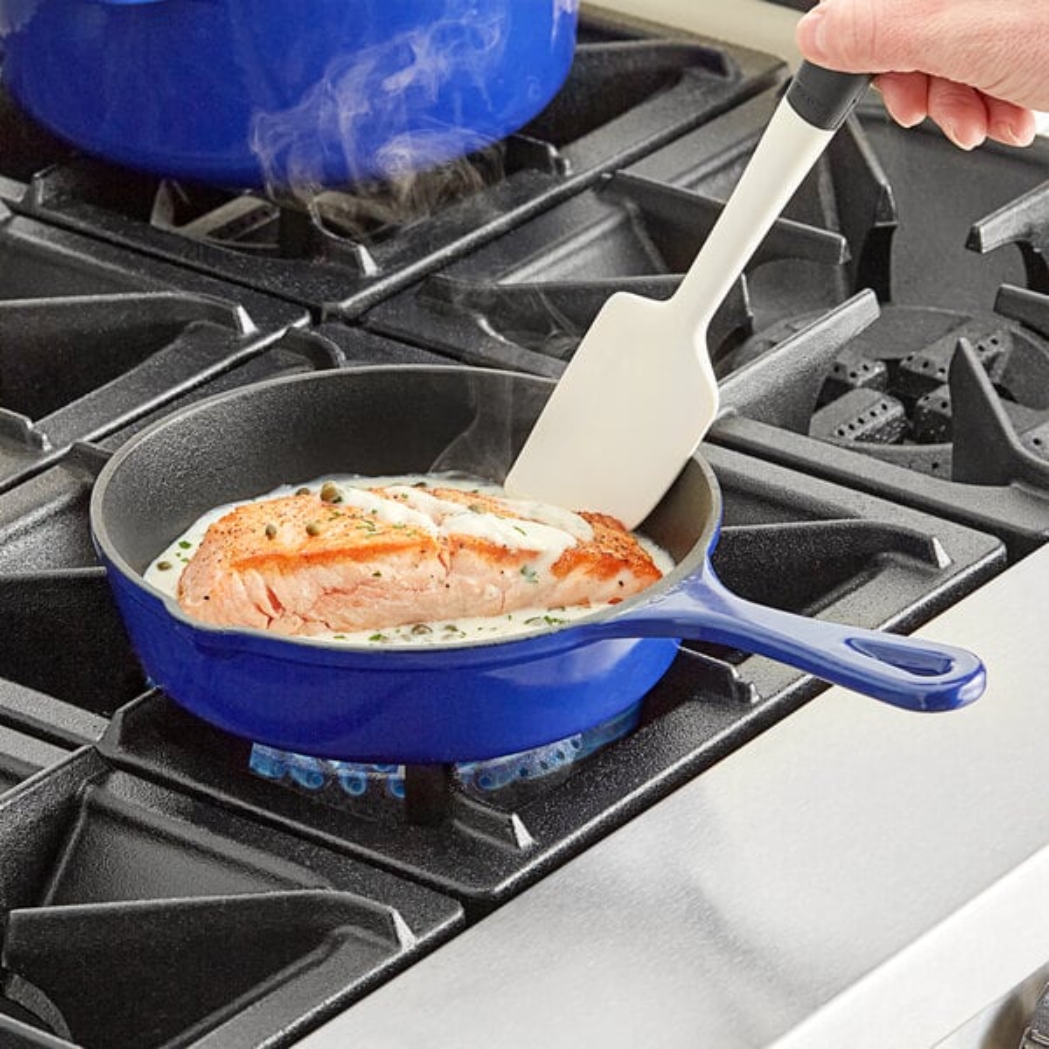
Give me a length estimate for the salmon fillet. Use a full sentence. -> The maximum extent of the salmon fillet is roughly 13.2 centimeters.
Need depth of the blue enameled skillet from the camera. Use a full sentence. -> The photo places the blue enameled skillet at a depth of 96.7 centimeters.
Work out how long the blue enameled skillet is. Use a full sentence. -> The longest side of the blue enameled skillet is approximately 24.9 centimeters.
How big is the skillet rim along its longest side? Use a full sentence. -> The estimate for the length of the skillet rim is 16.9 centimeters.
